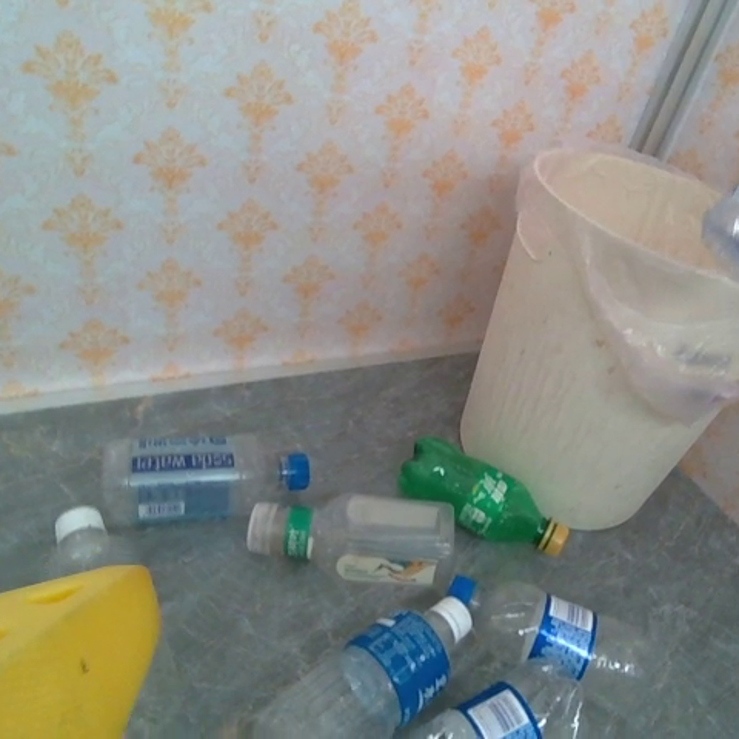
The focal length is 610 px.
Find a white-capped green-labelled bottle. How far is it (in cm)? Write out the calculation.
Position in the image: (361, 538)
Endpoints: (248, 527), (453, 547)
Size in the image = √((453 − 248)² + (547 − 527)²) = 206 px
Physical size ≈ 16.1 cm
Depth = focal length × physical size ÷ size in the image = 610 × 16.1 ÷ 206 = 47.7 cm
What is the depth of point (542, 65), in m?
0.647
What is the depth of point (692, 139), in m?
0.740
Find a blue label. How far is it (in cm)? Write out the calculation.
Position in the image: (402, 642)
Endpoints: (380, 621), (431, 700)
Size in the image = √((431 − 380)² + (700 − 621)²) = 94 px
Physical size ≈ 6.0 cm
Depth = focal length × physical size ÷ size in the image = 610 × 6.0 ÷ 94 = 38.9 cm
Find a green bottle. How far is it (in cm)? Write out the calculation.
Position in the image: (494, 507)
Endpoints: (409, 459), (564, 544)
Size in the image = √((564 − 409)² + (544 − 459)²) = 177 px
Physical size ≈ 15.8 cm
Depth = focal length × physical size ÷ size in the image = 610 × 15.8 ÷ 177 = 54.5 cm
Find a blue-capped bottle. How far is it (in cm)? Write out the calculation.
Position in the image: (162, 478)
Endpoints: (103, 482), (310, 475)
Size in the image = √((310 − 103)² + (482 − 475)²) = 207 px
Physical size ≈ 15.8 cm
Depth = focal length × physical size ÷ size in the image = 610 × 15.8 ÷ 207 = 46.6 cm
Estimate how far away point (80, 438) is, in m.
0.539
